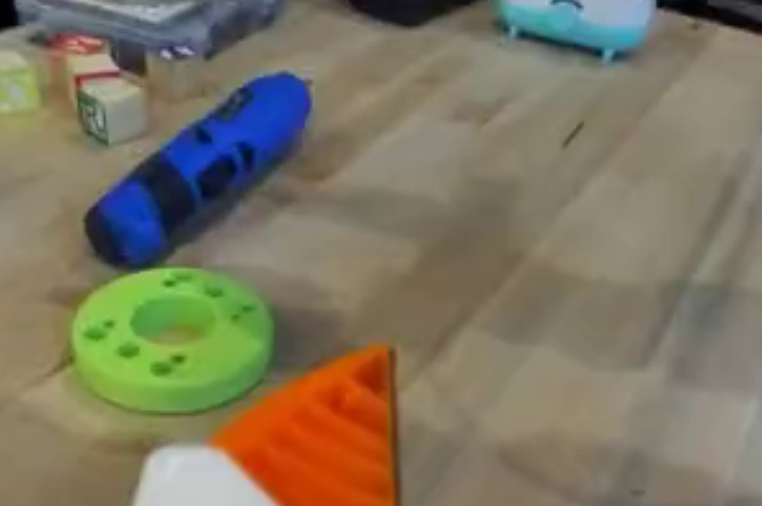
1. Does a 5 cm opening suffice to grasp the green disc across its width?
No.
